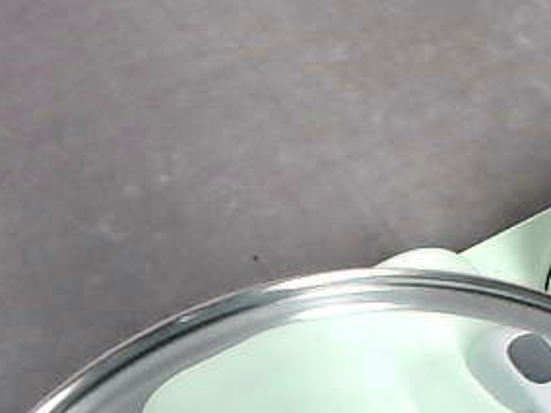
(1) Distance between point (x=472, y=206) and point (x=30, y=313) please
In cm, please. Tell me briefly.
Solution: Best guess: 25.4 cm.
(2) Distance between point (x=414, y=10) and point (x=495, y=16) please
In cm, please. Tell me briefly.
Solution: Best guess: 5.8 cm.
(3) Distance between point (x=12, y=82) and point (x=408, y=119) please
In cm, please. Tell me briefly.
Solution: Best guess: 25.3 cm.
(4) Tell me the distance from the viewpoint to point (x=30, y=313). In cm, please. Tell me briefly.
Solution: Maybe 49.3 cm.
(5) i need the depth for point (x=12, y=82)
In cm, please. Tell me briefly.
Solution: Looks like 60.1 cm.
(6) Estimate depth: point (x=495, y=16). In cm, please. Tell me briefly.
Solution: 61.7 cm.
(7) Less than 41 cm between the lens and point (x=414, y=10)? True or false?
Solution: False.
